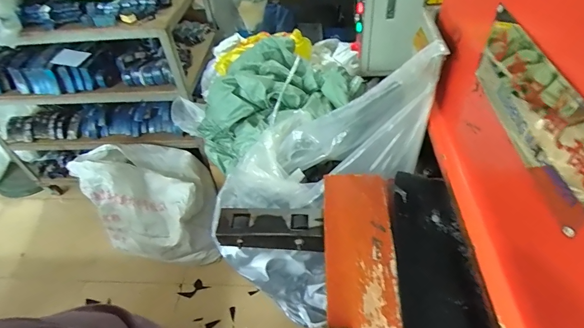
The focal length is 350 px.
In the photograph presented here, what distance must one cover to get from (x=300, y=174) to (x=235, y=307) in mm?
864

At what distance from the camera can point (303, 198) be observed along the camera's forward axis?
775 millimetres

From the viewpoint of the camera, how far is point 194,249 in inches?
60.96

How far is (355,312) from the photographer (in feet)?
1.671

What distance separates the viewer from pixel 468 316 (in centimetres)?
51.2

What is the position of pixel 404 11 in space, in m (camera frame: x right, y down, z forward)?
(0.327, -0.443, 1.019)

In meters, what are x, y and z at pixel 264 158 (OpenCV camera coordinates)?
(-0.074, -0.014, 0.927)

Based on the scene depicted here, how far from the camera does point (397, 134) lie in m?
0.667

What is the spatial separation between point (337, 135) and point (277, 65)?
1.450ft

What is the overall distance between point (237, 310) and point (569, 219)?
4.678ft

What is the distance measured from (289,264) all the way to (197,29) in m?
1.331

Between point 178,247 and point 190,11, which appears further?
point 190,11

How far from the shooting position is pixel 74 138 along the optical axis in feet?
5.255

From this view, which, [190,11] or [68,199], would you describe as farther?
[190,11]

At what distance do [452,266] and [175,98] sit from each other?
1.222m

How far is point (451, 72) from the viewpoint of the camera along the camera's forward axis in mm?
610

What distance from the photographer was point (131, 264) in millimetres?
1599

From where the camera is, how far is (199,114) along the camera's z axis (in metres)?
1.445

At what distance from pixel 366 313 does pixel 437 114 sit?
14.80 inches

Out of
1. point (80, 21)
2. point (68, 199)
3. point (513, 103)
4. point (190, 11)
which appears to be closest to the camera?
point (513, 103)

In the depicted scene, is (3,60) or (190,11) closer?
(3,60)

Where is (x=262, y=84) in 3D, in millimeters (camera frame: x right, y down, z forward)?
(-102, -273, 1205)

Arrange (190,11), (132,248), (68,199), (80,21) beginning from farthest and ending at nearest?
(190,11) > (68,199) > (132,248) > (80,21)
